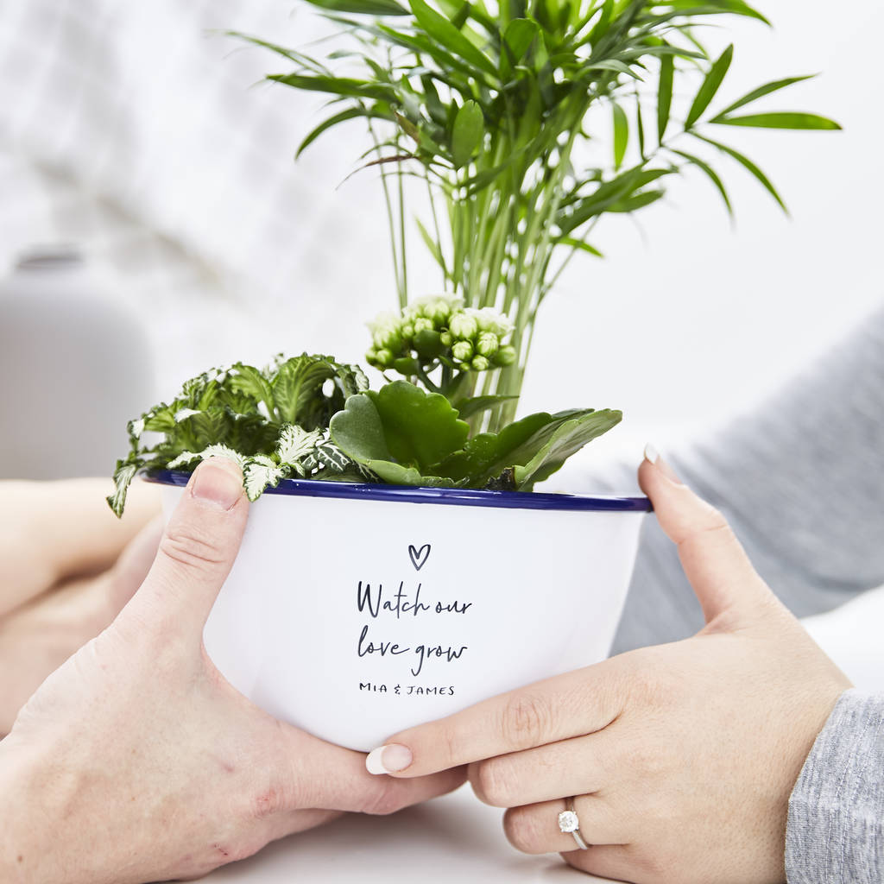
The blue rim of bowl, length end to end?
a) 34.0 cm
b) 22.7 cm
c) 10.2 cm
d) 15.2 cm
d) 15.2 cm
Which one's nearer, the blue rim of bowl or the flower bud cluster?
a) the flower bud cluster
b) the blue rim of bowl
b) the blue rim of bowl
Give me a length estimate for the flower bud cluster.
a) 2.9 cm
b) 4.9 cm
b) 4.9 cm
